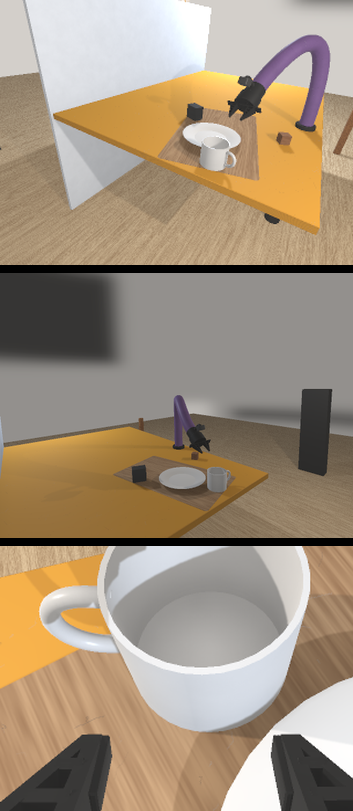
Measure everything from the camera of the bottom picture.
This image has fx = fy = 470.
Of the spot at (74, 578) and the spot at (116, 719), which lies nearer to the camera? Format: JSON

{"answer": "spot at (116, 719)"}

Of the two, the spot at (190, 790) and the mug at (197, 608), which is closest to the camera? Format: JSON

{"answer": "spot at (190, 790)"}

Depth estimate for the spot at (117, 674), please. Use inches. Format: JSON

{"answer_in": 10.9}

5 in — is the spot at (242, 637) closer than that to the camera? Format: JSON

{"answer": false}

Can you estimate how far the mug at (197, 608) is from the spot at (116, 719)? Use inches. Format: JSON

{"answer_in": 3.2}

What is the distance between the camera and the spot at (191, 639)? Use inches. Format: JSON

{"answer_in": 10.8}

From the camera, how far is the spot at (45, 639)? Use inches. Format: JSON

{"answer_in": 11.4}

